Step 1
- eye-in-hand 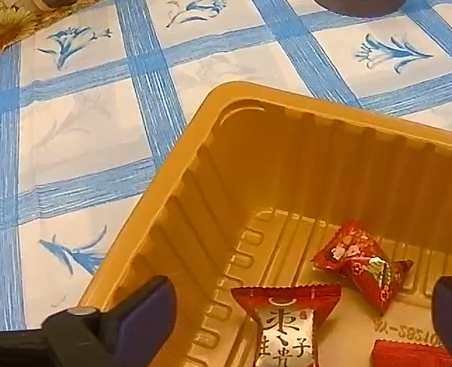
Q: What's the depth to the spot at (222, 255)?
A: 272 mm.
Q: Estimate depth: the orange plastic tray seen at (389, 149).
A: 248 mm.
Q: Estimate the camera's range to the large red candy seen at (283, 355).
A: 212 mm.
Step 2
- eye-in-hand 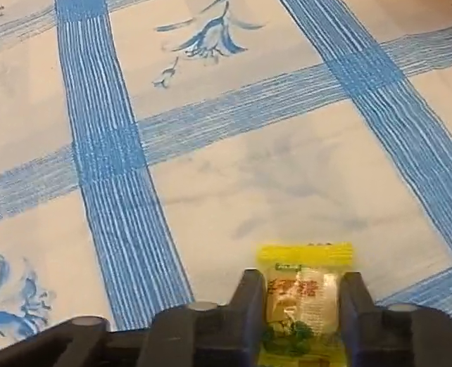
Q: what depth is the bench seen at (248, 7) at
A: 257 mm.
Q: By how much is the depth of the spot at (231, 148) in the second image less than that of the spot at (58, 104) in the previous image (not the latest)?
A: 164 mm.
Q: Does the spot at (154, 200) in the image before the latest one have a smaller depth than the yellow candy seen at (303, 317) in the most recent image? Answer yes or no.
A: No.
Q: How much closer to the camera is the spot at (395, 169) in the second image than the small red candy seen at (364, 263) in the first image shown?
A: 54 mm.
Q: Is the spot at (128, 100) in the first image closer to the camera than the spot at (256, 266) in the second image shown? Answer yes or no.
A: No.
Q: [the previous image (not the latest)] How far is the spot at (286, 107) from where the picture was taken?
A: 260 mm.
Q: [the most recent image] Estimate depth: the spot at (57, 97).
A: 237 mm.
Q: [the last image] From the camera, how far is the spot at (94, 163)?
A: 213 mm.
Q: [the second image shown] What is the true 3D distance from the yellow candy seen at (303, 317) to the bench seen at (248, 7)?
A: 173 mm.
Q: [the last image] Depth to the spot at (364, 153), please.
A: 200 mm.
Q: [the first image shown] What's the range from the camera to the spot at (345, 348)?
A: 241 mm.
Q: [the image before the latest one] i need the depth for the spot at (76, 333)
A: 94 mm.
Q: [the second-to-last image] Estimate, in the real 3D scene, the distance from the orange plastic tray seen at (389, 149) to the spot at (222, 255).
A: 101 mm.
